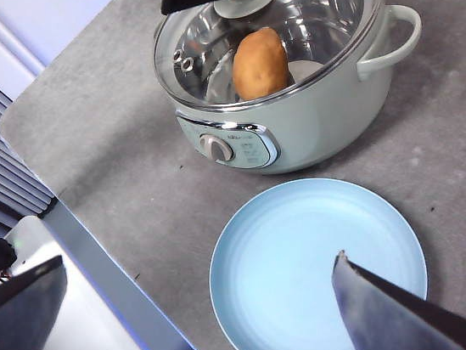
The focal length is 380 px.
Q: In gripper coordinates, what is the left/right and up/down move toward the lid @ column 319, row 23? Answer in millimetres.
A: 142 millimetres right and 94 millimetres up
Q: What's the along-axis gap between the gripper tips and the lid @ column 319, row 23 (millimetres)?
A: About 386 millimetres
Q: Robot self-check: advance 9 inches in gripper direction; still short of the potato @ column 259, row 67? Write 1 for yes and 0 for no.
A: 1
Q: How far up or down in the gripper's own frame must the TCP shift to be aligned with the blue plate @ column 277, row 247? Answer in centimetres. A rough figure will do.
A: 13 centimetres down
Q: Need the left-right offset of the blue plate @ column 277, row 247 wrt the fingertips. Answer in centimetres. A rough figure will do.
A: 8 centimetres right
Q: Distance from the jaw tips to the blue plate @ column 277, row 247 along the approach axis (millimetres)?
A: About 245 millimetres
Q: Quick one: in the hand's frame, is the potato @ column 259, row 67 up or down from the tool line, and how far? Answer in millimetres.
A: 48 millimetres up
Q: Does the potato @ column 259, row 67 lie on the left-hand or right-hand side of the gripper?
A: Right
